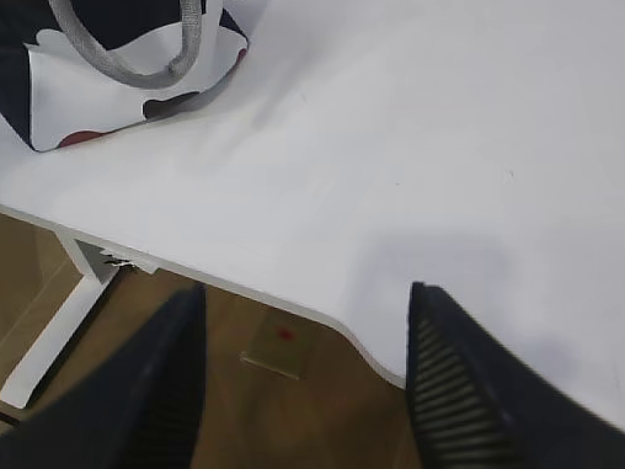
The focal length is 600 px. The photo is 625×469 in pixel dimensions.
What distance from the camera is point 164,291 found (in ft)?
4.67

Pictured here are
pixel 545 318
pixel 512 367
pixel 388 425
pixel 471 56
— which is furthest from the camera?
pixel 388 425

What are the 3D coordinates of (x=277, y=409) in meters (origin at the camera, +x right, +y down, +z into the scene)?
(-0.071, 0.354, 1.251)

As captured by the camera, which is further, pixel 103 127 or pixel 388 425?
pixel 388 425

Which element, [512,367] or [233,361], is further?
[233,361]

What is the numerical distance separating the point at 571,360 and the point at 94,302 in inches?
46.09

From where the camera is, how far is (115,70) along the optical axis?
442 mm

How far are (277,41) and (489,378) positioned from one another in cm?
57.9

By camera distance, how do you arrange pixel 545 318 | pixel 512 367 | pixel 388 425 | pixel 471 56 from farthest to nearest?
pixel 388 425
pixel 471 56
pixel 545 318
pixel 512 367

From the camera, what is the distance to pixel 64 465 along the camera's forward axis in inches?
2.60

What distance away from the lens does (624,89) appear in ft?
1.80

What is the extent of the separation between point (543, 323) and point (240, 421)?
93.0 cm

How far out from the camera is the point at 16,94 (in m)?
0.51

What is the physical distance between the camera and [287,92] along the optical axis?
56.9 centimetres

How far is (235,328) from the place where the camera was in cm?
136.0

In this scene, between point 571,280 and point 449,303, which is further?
point 571,280

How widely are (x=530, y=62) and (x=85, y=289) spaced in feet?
3.69

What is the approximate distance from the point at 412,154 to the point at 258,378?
34.66 inches

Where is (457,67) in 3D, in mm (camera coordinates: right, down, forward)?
(140, -163, 580)

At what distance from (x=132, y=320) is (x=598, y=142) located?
3.679 ft

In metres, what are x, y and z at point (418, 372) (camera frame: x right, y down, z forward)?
(0.019, 0.025, 0.111)

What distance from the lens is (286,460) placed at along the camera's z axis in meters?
1.19

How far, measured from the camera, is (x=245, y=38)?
23.66 inches
